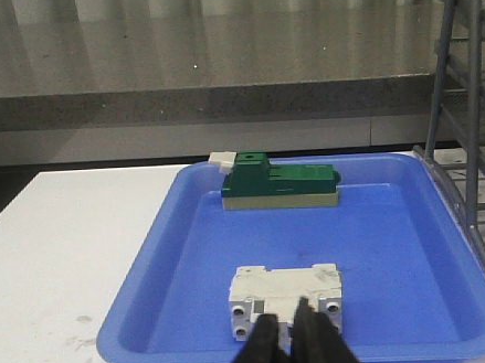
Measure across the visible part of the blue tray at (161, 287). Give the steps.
Actual size ≈ 26.1 cm
Edge pixels: (130, 268), (475, 258)
Apparent size = sqrt((475 - 130)^2 + (268 - 258)^2) = 345 px
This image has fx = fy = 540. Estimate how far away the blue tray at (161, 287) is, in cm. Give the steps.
Distance = focal length * actual size / apparent size = 540 * 26.1 / 345 = 40.9 cm
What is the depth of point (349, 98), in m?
0.65
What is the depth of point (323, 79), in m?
0.64
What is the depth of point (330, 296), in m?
0.36
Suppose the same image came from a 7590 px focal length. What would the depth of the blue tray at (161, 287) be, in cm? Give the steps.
Distance = focal length * actual size / apparent size = 7590 * 26.1 / 345 = 574.2 cm
